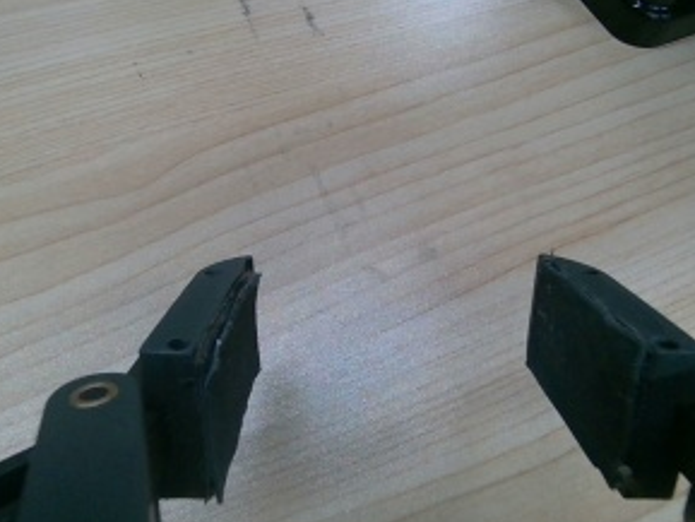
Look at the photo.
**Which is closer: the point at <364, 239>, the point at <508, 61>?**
The point at <364, 239>

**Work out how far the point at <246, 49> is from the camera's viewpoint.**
Around 183 mm

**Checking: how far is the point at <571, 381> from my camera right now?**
Around 87 mm

